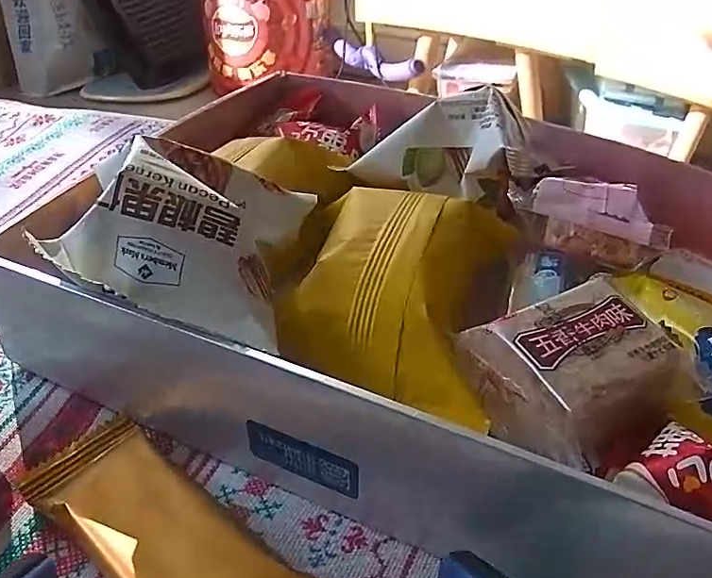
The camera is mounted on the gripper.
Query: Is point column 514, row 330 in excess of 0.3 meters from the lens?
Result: Nope.
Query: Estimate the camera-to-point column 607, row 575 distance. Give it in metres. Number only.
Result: 0.137
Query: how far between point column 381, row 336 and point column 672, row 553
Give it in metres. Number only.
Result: 0.085
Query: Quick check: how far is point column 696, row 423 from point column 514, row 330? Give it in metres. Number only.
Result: 0.057
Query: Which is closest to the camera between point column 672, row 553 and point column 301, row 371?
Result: point column 672, row 553
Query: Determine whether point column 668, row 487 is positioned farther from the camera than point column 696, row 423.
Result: Nope.
